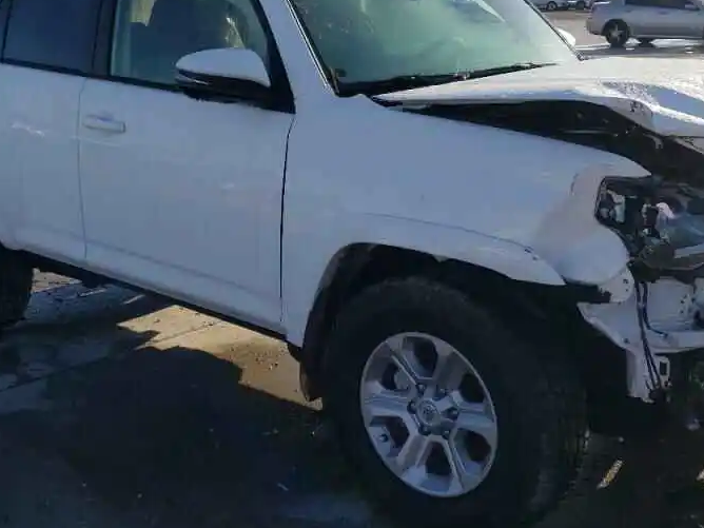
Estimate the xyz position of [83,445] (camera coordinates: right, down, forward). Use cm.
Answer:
(-111, 75, 442)

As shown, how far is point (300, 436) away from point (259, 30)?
5.60 feet

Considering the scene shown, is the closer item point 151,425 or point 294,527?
point 294,527

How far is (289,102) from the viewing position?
382 centimetres

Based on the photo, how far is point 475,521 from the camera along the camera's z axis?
347 cm

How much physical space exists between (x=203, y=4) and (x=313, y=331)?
4.85 ft

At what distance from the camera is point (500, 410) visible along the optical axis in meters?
3.32

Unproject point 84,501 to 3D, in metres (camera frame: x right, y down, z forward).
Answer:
(-0.99, 0.88, 3.97)

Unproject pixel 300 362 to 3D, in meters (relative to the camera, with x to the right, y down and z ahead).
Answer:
(-0.19, 0.36, 3.93)

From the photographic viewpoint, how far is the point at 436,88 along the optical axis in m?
3.79

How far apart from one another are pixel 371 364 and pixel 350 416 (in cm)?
22

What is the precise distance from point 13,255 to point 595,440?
2969 millimetres

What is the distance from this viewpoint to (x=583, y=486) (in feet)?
13.5

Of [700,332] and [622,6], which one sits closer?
[700,332]

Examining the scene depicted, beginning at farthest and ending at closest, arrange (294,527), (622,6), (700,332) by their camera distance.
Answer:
1. (622,6)
2. (294,527)
3. (700,332)

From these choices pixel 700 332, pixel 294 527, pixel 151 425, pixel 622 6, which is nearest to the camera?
pixel 700 332

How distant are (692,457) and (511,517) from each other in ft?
3.37

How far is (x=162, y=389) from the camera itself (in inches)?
198

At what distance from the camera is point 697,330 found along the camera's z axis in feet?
10.5

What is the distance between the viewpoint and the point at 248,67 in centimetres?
373

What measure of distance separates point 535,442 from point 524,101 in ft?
3.39

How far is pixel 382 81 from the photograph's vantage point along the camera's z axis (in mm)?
3929
